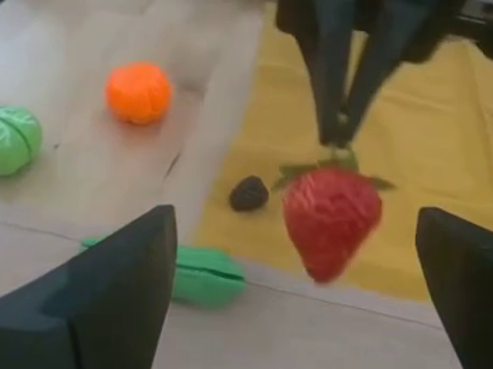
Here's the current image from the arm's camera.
Q1. Suppose a leash fixed at the camera lets a toy go as far as the red strawberry at <333, 202> at most. Could the toy get to the small dark ball at <248, 197>?
Options: yes | no
A1. no

Q2. Is a leftward move in the image the correct choice for getting from the small dark ball at <248, 197> to the red strawberry at <333, 202>?
Options: no | yes
A2. no

Q3. Suppose the small dark ball at <248, 197> stays put and the red strawberry at <333, 202> gets nudged away from it. Seen from the camera, does the red strawberry at <333, 202> slide right or left?
Options: right | left
A3. right

